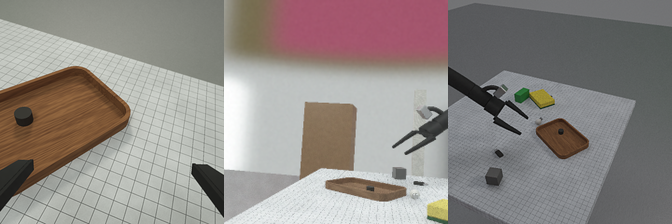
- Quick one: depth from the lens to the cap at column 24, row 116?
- 242 mm
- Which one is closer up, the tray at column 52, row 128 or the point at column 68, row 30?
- The tray at column 52, row 128
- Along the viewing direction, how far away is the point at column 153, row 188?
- 221 mm
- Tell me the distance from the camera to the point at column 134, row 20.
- 2304 mm
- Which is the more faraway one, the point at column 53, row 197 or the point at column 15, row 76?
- The point at column 15, row 76
